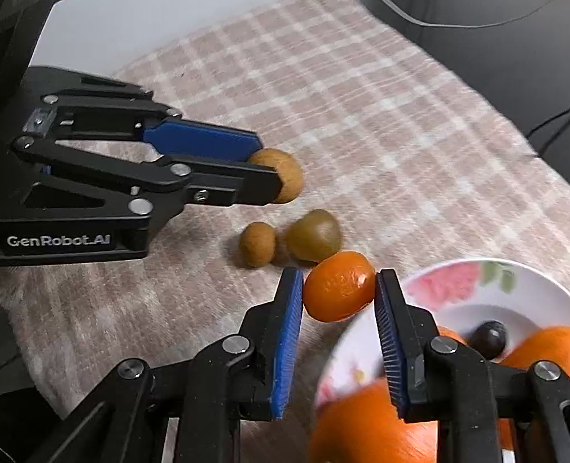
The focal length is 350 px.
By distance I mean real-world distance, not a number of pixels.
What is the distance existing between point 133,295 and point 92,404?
16.3 centimetres

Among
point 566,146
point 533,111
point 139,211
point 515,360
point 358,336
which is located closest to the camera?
point 139,211

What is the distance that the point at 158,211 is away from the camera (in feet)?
0.363

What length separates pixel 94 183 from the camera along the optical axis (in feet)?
0.349

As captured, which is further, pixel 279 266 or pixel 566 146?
pixel 566 146

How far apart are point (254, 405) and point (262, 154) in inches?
4.63

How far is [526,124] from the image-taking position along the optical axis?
356 mm

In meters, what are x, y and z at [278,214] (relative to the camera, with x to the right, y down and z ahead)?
(-0.004, -0.012, 0.236)

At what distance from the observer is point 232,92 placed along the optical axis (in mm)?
290

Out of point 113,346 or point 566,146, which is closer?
point 113,346

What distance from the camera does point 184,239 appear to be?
231 mm

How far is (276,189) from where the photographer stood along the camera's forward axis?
154mm

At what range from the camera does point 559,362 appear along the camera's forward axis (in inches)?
4.23

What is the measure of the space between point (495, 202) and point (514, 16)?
0.269 m

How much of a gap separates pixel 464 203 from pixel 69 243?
0.779 ft

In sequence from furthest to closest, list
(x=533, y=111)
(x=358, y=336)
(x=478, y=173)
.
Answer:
(x=533, y=111), (x=478, y=173), (x=358, y=336)

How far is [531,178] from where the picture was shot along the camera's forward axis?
0.229m

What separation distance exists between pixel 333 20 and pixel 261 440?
0.390 m

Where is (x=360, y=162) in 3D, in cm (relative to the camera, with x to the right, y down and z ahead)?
(5.5, -5.0, 24.7)

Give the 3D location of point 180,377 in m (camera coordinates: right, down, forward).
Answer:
(-0.027, 0.037, 0.081)

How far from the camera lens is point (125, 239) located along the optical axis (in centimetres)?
9.9

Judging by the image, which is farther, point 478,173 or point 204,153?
point 478,173

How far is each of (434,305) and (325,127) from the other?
16.0 cm
